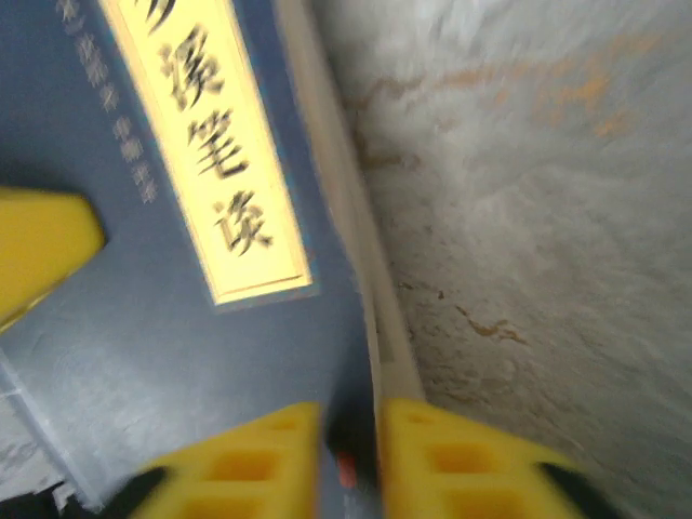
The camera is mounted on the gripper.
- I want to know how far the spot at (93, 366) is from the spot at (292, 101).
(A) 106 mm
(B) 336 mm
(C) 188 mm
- (A) 106 mm
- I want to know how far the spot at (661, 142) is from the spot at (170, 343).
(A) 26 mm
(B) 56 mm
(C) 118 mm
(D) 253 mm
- (C) 118 mm
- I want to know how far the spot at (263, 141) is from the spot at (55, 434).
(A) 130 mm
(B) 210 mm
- (A) 130 mm
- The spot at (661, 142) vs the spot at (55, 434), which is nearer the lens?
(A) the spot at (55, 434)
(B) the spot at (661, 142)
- (B) the spot at (661, 142)
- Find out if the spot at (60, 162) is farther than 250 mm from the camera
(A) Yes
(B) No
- (B) No
